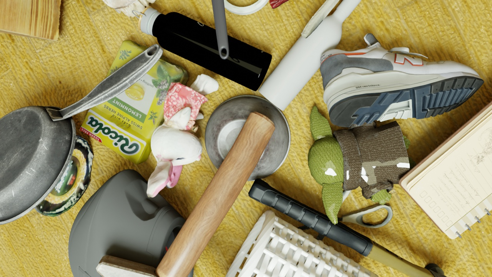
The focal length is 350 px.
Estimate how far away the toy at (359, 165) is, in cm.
52.5
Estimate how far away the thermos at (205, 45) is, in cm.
55.5
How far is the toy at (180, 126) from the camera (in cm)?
54.4
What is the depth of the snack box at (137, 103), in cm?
59.2
